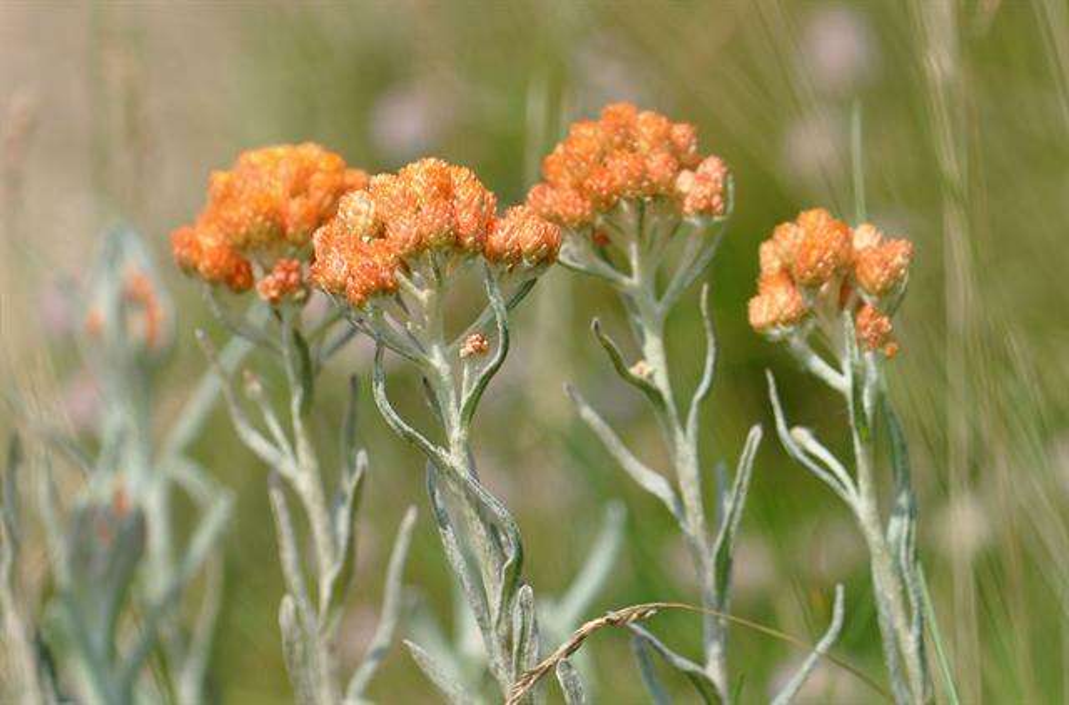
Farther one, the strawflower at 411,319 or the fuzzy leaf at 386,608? The fuzzy leaf is further away.
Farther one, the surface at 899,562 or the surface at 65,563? The surface at 65,563 is further away.
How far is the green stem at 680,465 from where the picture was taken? The depth is 32.8cm.
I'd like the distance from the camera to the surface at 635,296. That's 33.7cm.
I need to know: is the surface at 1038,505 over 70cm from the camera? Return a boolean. false
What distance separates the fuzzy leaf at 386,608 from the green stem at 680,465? My estimate is 5.7cm.
